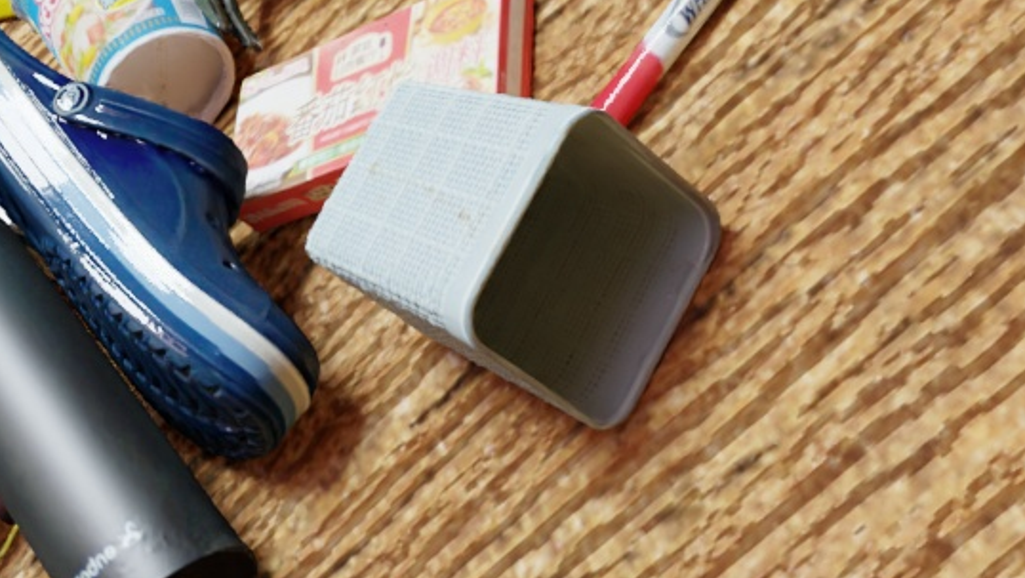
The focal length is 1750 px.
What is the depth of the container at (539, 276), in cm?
63.0
